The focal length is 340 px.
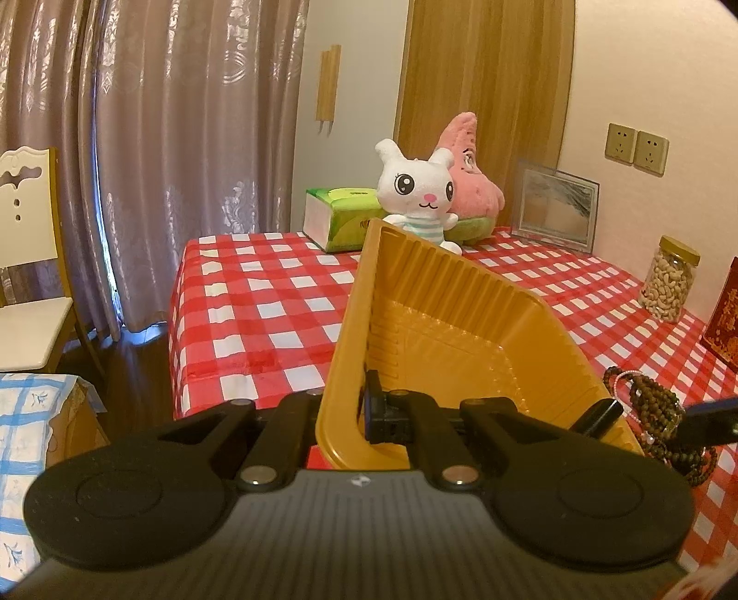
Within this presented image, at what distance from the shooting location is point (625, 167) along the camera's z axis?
59.6cm

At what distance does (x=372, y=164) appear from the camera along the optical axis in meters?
0.680

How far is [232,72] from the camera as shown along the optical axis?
1.051 m

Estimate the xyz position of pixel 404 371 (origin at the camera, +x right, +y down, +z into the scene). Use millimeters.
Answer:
(33, 59, 254)

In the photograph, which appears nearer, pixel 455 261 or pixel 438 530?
pixel 438 530

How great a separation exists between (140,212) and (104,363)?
0.665 metres

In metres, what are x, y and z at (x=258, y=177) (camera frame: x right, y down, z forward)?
(-0.418, -0.467, 1.307)

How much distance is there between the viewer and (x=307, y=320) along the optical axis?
353 mm

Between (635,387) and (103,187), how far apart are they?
5.227ft

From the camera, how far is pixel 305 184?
1.150m

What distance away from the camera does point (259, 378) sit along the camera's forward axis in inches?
10.49

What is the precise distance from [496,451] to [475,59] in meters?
0.728

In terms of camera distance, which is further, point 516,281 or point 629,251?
point 629,251

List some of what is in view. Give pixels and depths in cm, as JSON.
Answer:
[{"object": "red checked tablecloth", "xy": [258, 296], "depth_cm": 38.0}, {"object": "white plush rabbit", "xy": [418, 194], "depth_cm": 46.1}, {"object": "yellow tray", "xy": [443, 323], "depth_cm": 33.9}, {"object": "green tissue box", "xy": [339, 217], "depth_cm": 49.1}]

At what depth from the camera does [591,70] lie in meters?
0.595

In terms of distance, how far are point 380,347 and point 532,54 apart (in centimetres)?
78.2

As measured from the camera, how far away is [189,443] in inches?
2.83

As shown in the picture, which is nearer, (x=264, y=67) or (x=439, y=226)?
(x=439, y=226)
